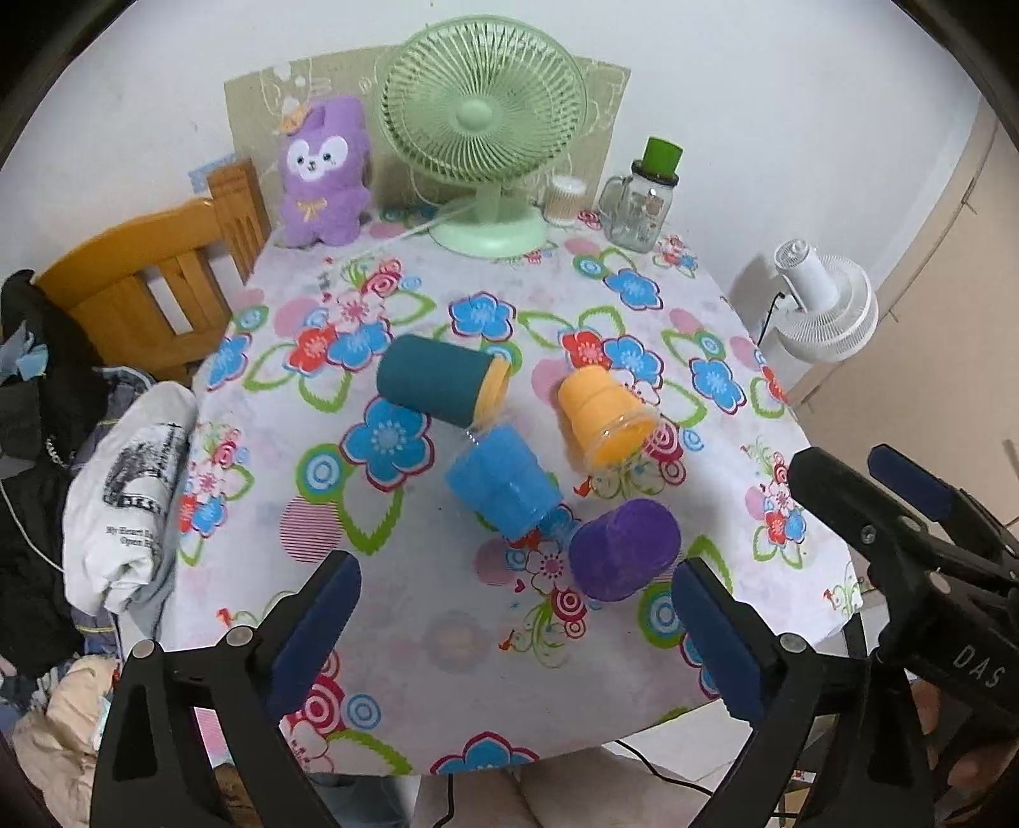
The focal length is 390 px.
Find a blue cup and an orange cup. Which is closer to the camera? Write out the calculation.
Blue cup: at (500, 481), depth ≈ 26.3 cm
Orange cup: at (610, 421), depth ≈ 29.4 cm
Comparison: 26.3 < 29.4
Closer: blue cup
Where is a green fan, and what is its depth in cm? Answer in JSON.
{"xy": [507, 125], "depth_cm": 28.4}
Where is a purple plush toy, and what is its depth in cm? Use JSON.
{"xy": [323, 159], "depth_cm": 36.5}
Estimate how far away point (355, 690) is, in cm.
22.9
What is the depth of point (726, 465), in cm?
36.4
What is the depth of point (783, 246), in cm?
59.9
